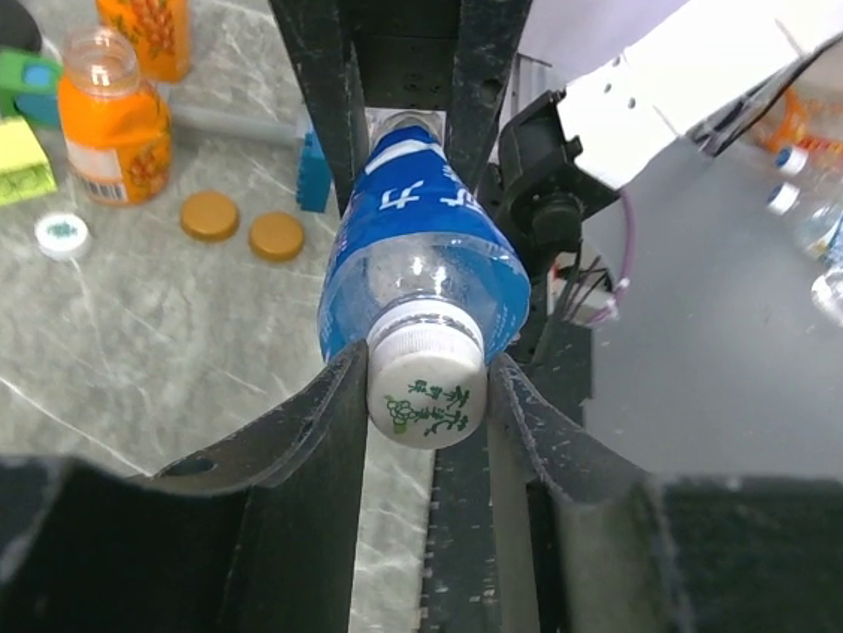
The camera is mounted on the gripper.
If the picture were reflected across its vertical centre line, is the yellow-green block at pixel (15, 166) then to the right or left of the white cap at pixel (426, 358)?
=> right
If pixel rows were numbered from the bottom of the photo upward, which of the white cap at pixel (426, 358) or the yellow-green block at pixel (15, 166) would sit on a lower-numbered row?
=> the white cap
Working left-to-right across the frame, which of the white cap at pixel (426, 358) and the yellow-green block at pixel (15, 166) gets handled last, the white cap at pixel (426, 358) or the yellow-green block at pixel (15, 166)?
=> the white cap
